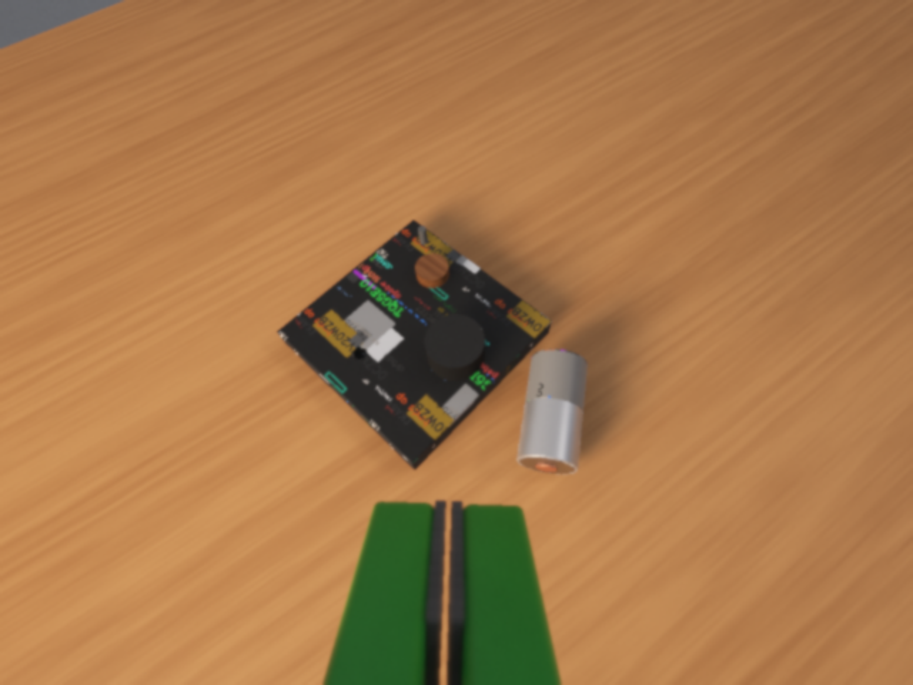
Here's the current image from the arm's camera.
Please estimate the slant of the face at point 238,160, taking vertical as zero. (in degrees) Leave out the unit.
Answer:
90
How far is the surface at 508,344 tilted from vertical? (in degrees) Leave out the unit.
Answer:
90
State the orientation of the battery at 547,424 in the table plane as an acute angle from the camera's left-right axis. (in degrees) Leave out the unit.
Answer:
79
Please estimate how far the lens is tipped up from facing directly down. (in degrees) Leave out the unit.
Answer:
28
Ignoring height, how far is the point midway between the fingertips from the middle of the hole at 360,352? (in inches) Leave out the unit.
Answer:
4
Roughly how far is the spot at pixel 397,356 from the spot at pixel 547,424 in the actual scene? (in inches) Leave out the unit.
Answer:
3
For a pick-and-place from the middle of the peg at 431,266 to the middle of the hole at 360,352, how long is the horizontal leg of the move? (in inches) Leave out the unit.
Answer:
2
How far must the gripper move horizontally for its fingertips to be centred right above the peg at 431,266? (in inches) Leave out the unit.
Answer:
6
